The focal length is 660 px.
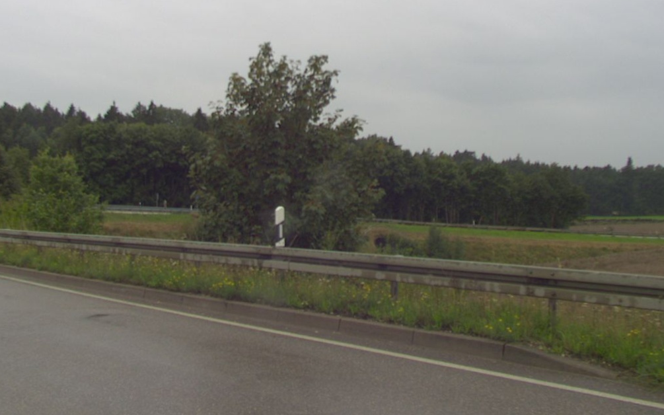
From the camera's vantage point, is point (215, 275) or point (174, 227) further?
point (174, 227)

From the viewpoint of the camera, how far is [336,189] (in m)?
15.4

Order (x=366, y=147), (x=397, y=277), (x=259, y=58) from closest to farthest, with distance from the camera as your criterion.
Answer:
(x=397, y=277) → (x=259, y=58) → (x=366, y=147)

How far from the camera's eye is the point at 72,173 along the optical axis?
2620 centimetres

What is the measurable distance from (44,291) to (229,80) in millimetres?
6339

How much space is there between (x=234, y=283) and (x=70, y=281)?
14.0 ft

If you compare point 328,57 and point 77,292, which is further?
point 328,57

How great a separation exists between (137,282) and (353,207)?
5.10 metres

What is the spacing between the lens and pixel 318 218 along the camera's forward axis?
13.4m

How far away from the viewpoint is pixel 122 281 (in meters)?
10.9

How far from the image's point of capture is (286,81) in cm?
1494

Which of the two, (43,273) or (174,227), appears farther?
(174,227)

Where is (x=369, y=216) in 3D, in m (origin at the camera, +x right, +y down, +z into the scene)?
(0.79, 0.17, 14.10)

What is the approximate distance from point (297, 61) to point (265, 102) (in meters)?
1.88

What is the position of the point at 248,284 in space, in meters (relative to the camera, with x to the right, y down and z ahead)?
(-1.22, 1.09, 9.60)

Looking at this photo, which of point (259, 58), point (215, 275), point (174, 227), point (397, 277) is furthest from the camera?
point (174, 227)

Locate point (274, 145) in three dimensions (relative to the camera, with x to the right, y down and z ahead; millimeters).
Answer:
(-1289, -1346, 14727)

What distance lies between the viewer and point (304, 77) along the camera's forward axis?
15422 millimetres

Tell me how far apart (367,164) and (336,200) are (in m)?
1.10

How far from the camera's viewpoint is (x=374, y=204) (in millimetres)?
14088

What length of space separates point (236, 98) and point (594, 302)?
9.73m

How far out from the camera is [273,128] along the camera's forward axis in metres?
14.6

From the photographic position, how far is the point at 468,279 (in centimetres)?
733
